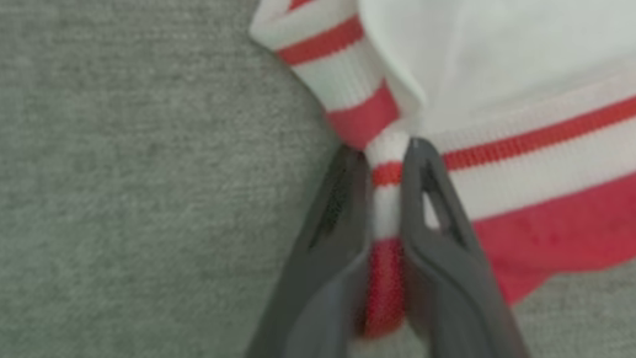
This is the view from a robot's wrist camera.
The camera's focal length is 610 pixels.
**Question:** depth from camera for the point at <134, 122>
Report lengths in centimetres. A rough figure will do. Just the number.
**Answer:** 9

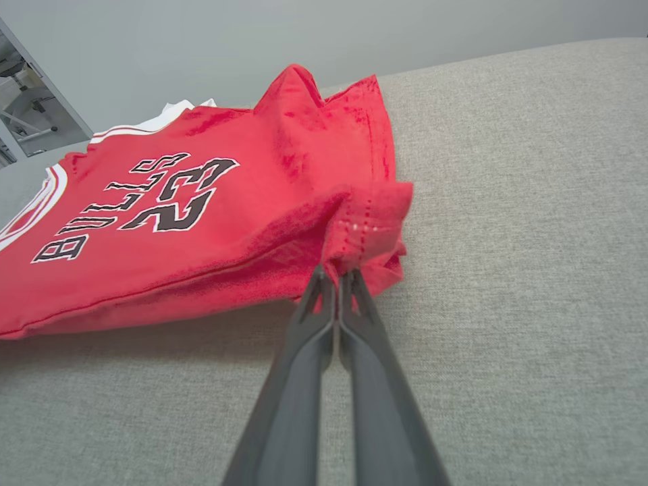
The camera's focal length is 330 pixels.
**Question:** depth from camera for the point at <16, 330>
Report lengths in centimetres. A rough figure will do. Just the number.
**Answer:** 20

